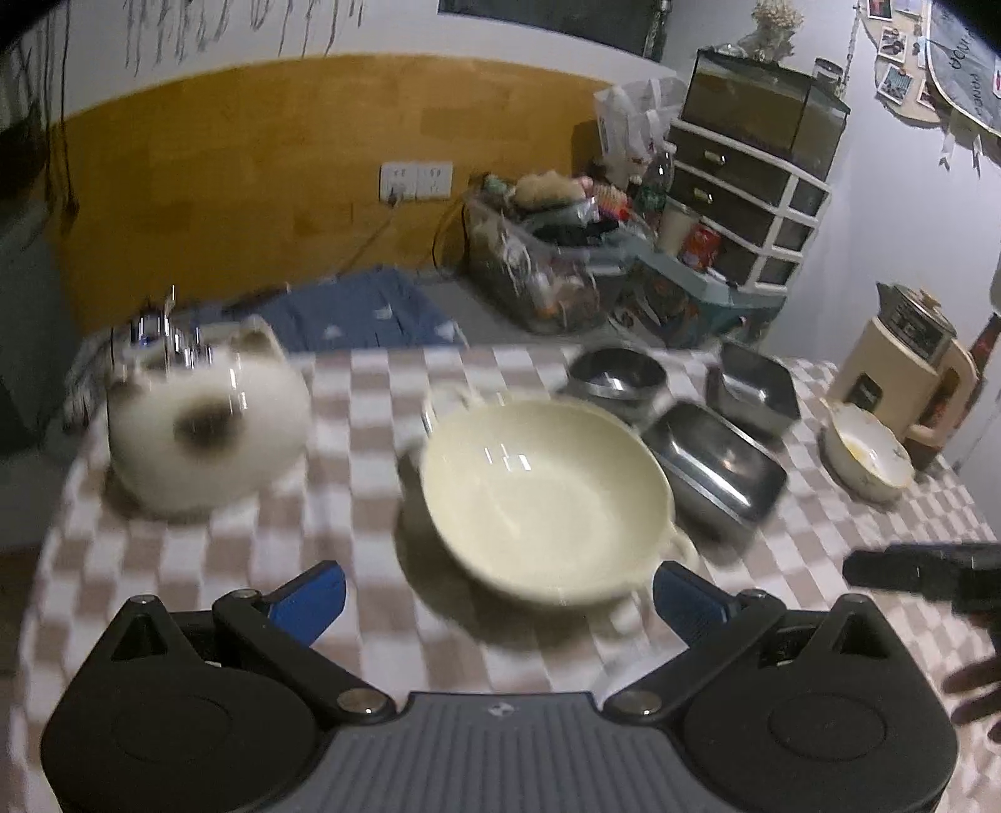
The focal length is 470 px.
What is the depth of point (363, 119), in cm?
77.8
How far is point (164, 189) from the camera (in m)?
0.669
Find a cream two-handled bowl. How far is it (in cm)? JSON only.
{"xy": [542, 498], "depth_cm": 37.7}
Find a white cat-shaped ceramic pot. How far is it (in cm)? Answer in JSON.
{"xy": [207, 426], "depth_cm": 27.4}
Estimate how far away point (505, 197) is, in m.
0.951
